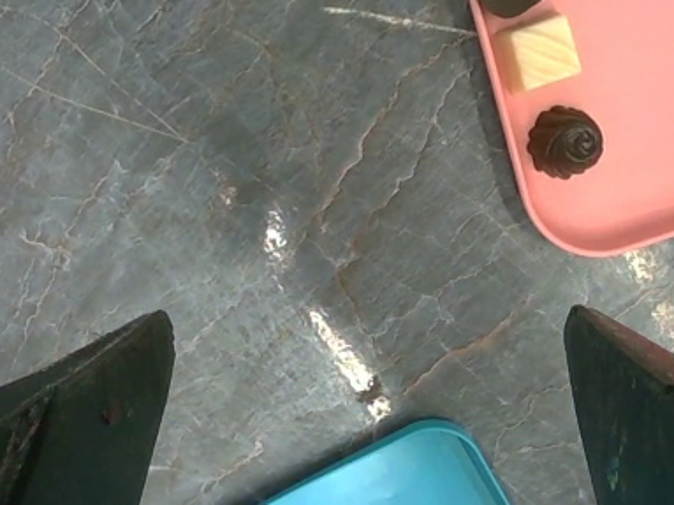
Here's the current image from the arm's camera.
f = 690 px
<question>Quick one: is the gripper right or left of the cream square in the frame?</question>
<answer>left</answer>
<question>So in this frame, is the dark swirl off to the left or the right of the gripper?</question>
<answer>right</answer>
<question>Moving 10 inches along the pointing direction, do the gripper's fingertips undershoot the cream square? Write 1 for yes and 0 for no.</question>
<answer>0</answer>
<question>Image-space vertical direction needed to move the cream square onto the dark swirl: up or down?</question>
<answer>down</answer>
